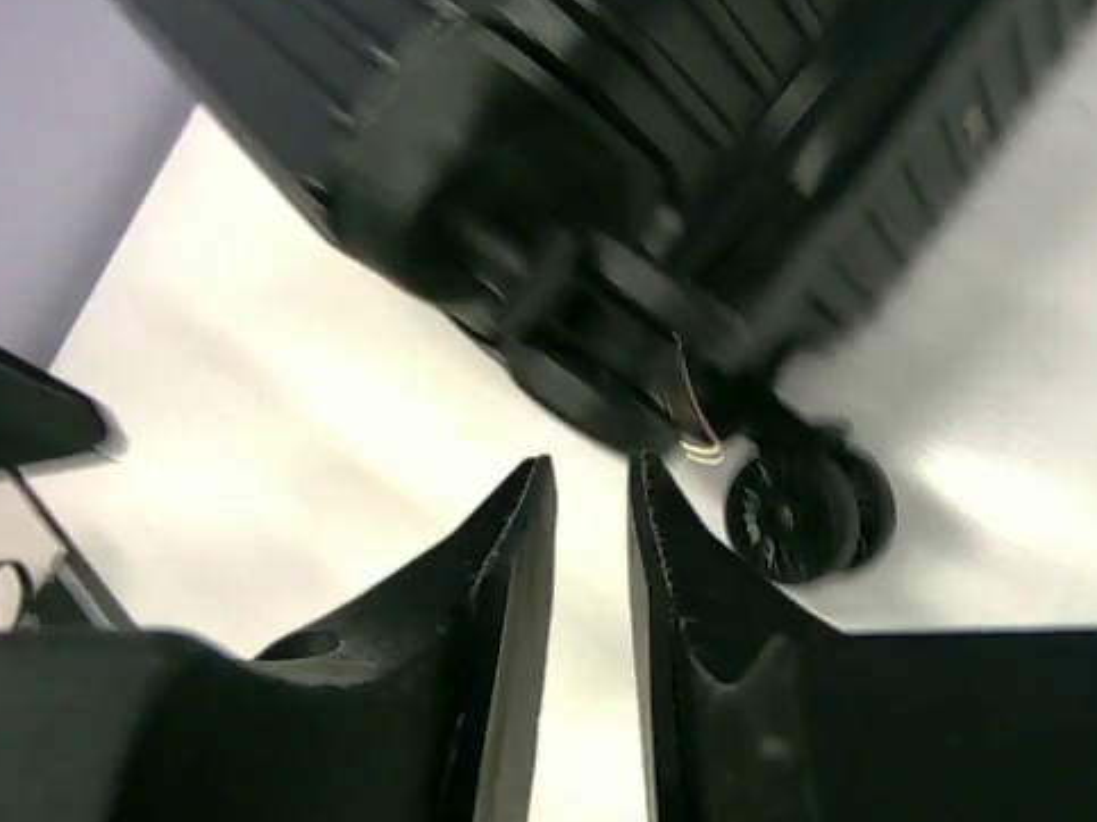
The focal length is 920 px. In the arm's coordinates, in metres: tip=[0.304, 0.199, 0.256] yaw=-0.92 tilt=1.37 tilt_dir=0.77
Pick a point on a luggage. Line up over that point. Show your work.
Luggage: pixel (630, 78)
Going straight down, the gripper lands at: (931, 662)
Gap right in the picture ≈ -0.010 m
Gap up in the picture ≈ 0.118 m
Picture right, in the arm's axes = (cos(yaw), sin(yaw)) = (cos(-0.92), sin(-0.92)) = (0.606, -0.796)
Picture up, in the arm's axes = (-sin(yaw), cos(yaw)) = (0.796, 0.606)
Move = gap right · picture right + gap up · picture up = -0.010 · (0.606, -0.796) + 0.118 · (0.796, 0.606) = (0.088, 0.079) m
Goal = tip + move = (0.304, 0.199) + (0.088, 0.079) = (0.392, 0.278) m
Distance to move = √(0.088² + 0.079²) = 0.118 m
Lined up to begin with (within 0.02 m)? 0.118 ≥ 0.02, so no
